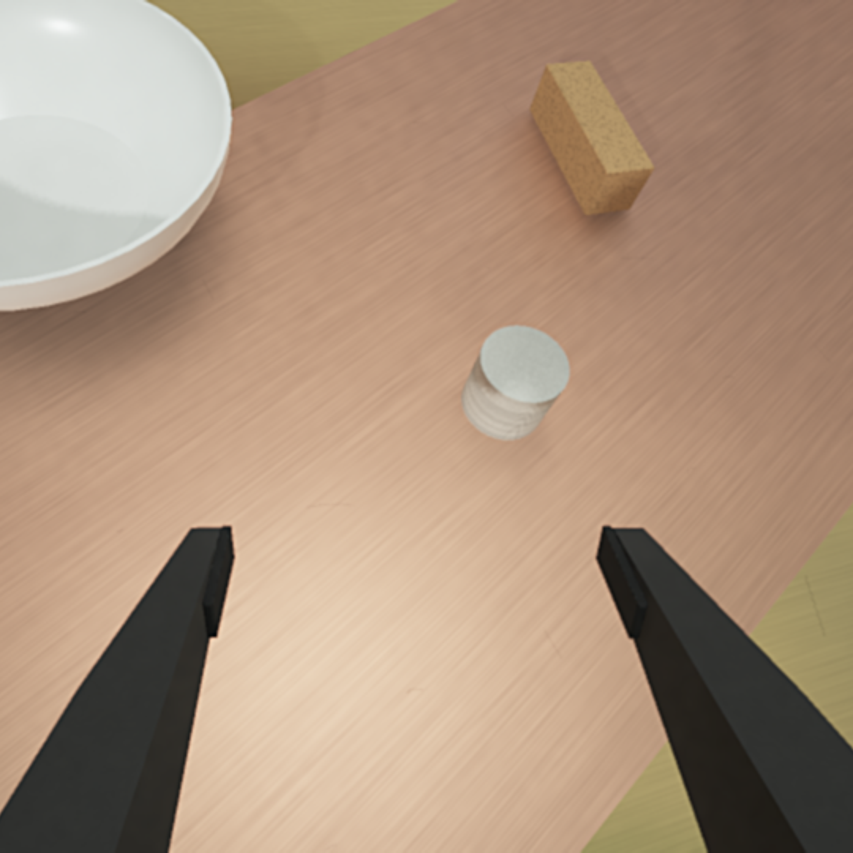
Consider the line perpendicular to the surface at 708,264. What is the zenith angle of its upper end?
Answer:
0°.
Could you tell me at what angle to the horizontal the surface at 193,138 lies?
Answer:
44°.
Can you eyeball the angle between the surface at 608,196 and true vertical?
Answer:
0°.
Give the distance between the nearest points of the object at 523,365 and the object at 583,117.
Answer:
0.08 m.
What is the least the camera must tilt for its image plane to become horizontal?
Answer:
31°.
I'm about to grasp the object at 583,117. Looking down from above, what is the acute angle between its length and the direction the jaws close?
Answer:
75°.
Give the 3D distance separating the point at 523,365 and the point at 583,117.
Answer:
0.12 m.
